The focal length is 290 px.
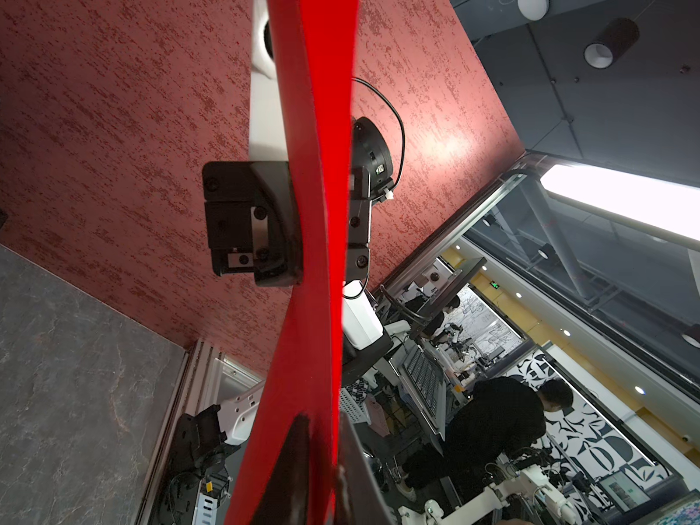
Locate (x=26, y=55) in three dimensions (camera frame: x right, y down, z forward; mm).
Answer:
(-563, -339, 454)

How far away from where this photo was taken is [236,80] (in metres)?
0.55

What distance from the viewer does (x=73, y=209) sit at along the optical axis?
56.9 centimetres

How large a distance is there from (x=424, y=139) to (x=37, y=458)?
87.1 centimetres

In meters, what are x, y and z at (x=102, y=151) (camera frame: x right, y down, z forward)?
(-0.498, -0.209, 0.541)

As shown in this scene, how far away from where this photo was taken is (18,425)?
0.39 m

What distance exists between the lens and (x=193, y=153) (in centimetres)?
58.7

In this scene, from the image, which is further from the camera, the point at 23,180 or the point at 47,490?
the point at 23,180

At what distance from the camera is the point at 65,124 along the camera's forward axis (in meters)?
0.51

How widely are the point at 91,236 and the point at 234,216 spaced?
66.7 centimetres

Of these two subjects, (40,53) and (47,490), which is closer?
(47,490)

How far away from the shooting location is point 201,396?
668 millimetres

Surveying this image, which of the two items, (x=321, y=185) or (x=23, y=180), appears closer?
(x=321, y=185)

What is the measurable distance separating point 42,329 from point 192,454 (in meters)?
0.35

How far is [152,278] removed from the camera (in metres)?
0.68

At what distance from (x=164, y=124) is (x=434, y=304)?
2.294 feet

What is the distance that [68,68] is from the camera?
47.7 cm
